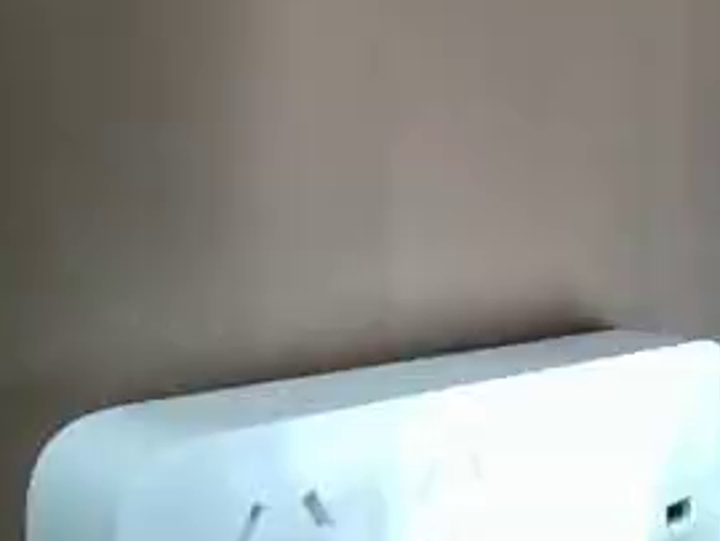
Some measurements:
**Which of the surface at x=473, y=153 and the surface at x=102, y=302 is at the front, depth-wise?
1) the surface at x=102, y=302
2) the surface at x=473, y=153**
1) the surface at x=102, y=302

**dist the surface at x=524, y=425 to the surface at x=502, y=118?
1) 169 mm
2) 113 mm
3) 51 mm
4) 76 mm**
4) 76 mm

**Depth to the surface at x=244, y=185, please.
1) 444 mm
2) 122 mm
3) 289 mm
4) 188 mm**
4) 188 mm

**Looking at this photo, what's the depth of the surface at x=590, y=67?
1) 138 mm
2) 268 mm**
2) 268 mm

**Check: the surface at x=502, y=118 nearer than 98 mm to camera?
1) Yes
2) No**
2) No

